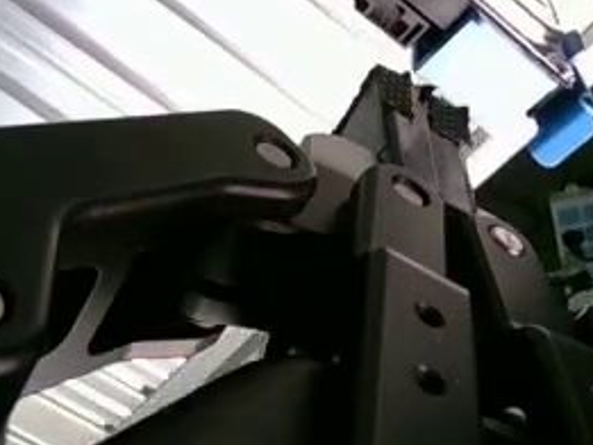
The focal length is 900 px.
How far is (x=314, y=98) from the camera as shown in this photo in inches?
15.25

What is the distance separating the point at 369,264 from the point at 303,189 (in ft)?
0.058

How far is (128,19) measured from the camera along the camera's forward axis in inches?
14.66

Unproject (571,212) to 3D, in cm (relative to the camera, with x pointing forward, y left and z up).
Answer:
(136.7, -42.5, 1.6)

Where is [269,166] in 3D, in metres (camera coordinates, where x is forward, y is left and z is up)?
(0.111, 0.003, 0.007)

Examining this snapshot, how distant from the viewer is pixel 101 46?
380mm

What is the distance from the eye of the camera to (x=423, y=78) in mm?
203

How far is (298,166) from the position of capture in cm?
11.4

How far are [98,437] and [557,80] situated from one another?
40.2 centimetres

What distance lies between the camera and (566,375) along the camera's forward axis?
0.094m

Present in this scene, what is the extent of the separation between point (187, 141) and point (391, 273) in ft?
0.096

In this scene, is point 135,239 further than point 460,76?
No

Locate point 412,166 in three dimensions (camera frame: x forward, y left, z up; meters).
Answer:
(0.137, -0.018, 0.009)

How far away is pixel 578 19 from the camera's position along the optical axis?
0.355 meters

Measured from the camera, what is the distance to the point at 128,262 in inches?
3.96

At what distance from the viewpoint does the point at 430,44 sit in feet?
0.662

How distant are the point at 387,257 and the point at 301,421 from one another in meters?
0.024

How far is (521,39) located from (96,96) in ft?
0.788

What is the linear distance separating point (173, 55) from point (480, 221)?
0.894 ft

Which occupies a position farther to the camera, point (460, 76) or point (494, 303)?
point (460, 76)
